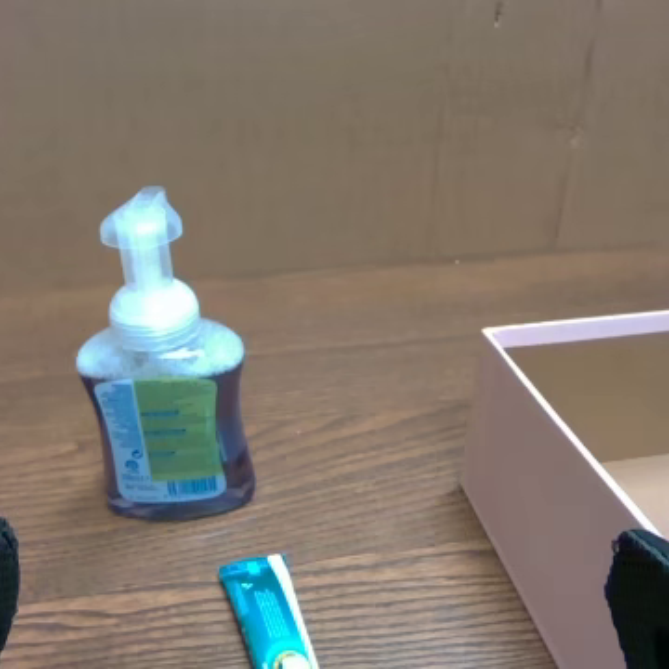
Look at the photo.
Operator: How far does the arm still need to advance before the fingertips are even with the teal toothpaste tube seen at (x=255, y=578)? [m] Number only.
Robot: 0.136
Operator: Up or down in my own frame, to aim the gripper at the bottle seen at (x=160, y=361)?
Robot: down
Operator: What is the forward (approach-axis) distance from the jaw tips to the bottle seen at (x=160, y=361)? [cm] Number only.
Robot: 17.5
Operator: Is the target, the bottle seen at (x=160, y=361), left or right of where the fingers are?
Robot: left
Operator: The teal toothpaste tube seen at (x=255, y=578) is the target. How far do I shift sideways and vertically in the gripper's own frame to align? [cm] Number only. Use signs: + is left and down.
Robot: [+2.9, +15.7]
